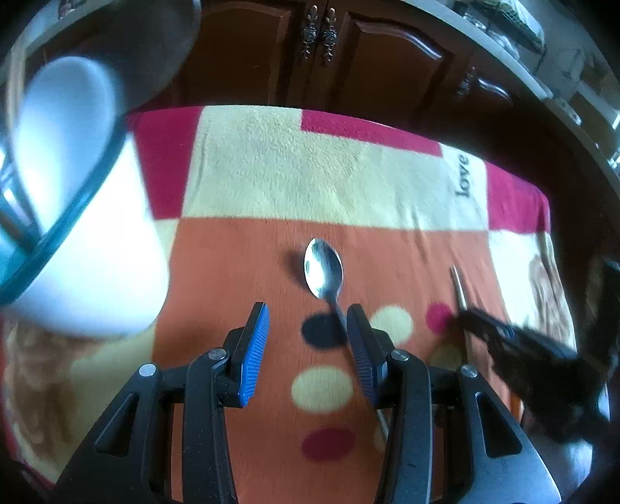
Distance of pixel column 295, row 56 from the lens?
41 centimeters or so.
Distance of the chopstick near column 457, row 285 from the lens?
20 centimeters or so.
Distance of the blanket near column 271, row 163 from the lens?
19 centimeters or so.
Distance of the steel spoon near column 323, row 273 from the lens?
17 centimeters or so.
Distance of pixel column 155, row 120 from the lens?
17 centimeters or so.
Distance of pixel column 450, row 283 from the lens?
20 centimeters or so.
